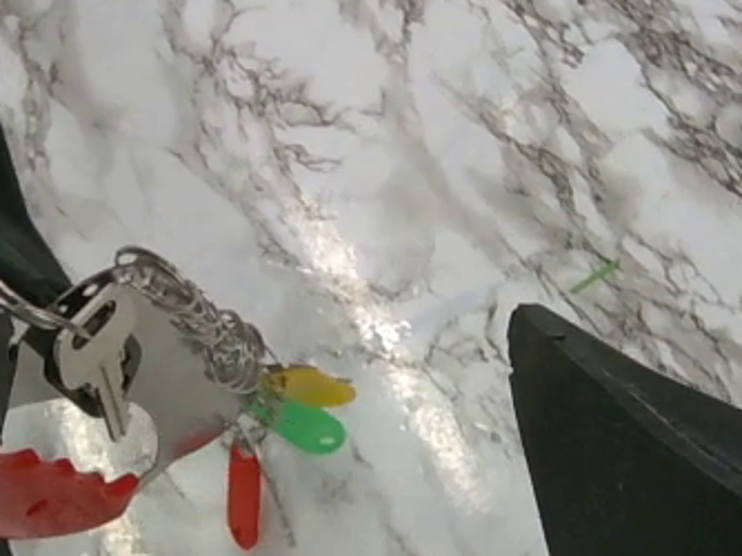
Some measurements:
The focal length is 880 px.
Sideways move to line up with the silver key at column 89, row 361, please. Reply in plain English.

Just about 1.5 in to the left.

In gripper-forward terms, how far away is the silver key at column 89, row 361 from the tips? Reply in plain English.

The silver key at column 89, row 361 is 0.8 in ahead.

